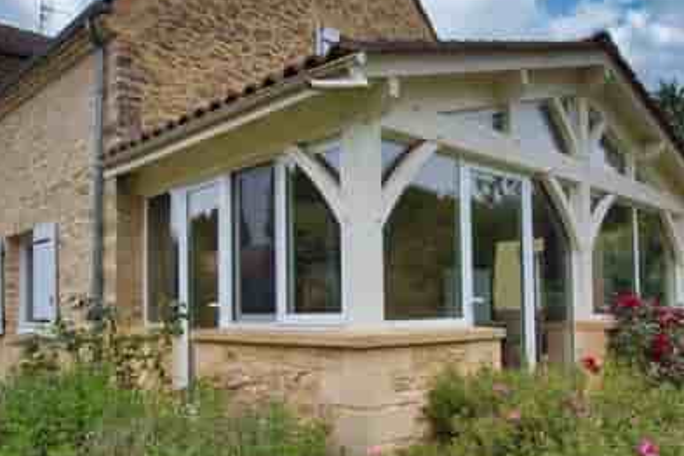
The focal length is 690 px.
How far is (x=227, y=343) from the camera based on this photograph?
6.18 m

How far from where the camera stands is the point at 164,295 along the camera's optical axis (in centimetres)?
787

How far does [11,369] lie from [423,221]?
3.63 meters

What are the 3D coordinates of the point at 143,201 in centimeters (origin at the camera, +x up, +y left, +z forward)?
(31, 233, 829)

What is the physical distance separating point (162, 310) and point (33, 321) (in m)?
4.11

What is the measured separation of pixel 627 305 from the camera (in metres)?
7.99

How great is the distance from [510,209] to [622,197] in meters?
2.87

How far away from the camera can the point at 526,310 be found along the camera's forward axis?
704 centimetres

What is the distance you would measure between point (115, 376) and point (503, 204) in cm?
401

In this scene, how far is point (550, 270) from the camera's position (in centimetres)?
761

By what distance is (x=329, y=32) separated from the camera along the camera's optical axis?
10783 mm

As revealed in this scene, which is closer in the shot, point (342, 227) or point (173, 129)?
point (342, 227)

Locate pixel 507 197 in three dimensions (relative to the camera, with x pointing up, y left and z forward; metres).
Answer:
(0.30, -1.65, 6.86)

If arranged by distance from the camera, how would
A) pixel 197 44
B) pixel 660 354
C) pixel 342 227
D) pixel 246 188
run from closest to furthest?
pixel 342 227 < pixel 246 188 < pixel 660 354 < pixel 197 44

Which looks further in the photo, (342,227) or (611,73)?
(611,73)

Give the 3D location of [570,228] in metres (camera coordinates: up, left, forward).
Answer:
(-0.01, -2.54, 7.65)

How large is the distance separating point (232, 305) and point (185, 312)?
42.3 inches

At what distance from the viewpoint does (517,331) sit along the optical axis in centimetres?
699

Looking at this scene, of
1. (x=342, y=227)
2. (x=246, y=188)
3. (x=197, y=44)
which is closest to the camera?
(x=342, y=227)

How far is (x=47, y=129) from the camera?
32.5ft

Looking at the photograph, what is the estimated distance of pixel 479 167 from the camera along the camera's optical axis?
6.49 metres

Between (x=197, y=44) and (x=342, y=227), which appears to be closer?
(x=342, y=227)

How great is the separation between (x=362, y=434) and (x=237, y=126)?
265 cm
